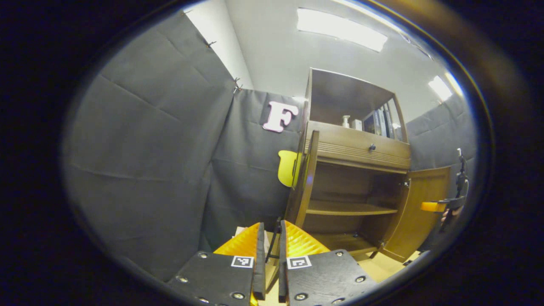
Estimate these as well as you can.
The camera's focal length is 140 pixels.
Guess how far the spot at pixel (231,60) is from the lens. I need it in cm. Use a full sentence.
The range from the camera to the spot at pixel (231,60) is 141.2 cm.
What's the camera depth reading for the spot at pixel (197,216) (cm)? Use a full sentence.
Seen from the camera, the spot at pixel (197,216) lies at a depth of 75.3 cm.
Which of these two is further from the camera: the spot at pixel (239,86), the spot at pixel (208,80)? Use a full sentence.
As for the spot at pixel (239,86) and the spot at pixel (208,80), the farther away is the spot at pixel (239,86).
